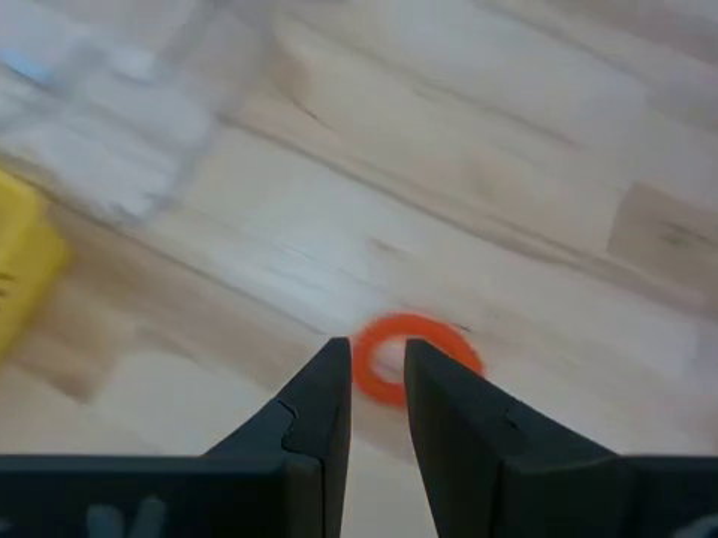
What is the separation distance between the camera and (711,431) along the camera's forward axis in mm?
218

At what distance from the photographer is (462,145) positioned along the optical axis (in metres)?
0.255

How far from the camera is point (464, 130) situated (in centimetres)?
25.7

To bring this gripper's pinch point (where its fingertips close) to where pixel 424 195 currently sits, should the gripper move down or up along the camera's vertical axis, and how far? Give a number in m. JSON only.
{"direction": "up", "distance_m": 0.057}

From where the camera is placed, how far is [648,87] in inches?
10.50

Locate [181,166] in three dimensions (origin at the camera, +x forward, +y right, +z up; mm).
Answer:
(248, -93, 53)

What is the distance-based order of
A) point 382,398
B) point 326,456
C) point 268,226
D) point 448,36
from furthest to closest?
point 448,36 > point 268,226 > point 382,398 > point 326,456

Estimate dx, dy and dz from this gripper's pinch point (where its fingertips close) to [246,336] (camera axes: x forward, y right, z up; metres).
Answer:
(0.116, -0.057, -0.013)

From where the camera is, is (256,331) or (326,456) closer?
(326,456)

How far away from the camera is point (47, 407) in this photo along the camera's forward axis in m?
0.214

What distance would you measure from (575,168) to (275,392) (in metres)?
0.185

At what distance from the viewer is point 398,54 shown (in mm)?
270

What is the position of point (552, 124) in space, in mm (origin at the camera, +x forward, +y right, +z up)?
(259, 101, 75)

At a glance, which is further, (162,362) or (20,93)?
(20,93)

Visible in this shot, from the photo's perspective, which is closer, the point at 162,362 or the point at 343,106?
the point at 162,362

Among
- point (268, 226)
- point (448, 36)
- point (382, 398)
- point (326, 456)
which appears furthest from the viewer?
point (448, 36)

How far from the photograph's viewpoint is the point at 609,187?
9.84 inches

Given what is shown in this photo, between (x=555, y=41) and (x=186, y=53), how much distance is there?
20.6 centimetres

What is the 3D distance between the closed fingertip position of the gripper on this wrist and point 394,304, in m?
0.122

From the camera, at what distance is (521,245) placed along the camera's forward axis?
0.240 meters

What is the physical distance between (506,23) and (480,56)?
0.027m

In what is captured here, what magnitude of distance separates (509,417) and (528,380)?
16.5 cm

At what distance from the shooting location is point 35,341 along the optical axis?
22.2 cm

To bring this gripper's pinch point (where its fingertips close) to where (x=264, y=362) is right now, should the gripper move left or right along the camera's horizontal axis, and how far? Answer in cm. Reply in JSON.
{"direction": "left", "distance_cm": 4.8}

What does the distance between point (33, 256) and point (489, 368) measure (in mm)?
207

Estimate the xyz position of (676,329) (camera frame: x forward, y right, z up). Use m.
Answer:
(0.230, 0.146, -0.028)

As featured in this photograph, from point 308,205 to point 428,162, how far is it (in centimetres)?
6.5
